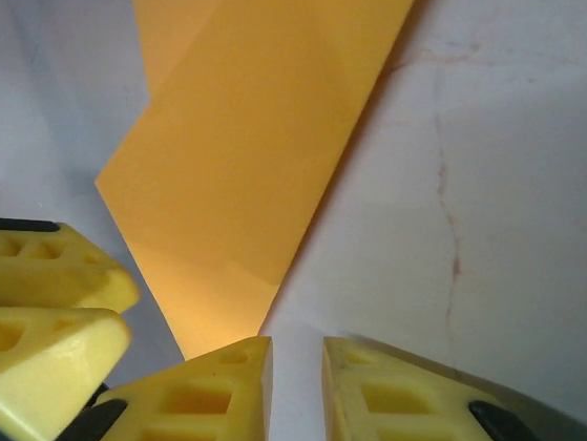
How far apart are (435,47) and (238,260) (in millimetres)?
79

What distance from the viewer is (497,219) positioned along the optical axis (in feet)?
0.207

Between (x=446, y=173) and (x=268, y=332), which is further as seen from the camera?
(x=268, y=332)

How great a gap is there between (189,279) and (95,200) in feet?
0.287

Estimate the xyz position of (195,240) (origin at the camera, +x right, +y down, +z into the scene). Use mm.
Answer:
(-31, 6, 130)

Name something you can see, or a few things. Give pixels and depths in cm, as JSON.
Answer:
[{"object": "paper", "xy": [264, 135], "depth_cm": 9.2}]

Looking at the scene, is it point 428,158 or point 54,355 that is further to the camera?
point 54,355

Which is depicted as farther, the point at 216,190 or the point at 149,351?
the point at 149,351

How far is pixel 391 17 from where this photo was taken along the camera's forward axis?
6.2 cm

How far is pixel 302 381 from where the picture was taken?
121mm

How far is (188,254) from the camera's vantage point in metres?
0.135

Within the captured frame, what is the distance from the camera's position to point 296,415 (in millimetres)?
131

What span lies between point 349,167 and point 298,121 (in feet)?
0.047

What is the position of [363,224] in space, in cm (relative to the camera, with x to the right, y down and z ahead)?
(1.4, 0.1, 8.3)

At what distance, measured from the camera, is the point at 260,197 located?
0.101 metres

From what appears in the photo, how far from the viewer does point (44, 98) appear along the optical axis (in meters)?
0.197

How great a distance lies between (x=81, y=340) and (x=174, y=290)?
0.040 metres

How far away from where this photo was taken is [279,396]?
134 millimetres
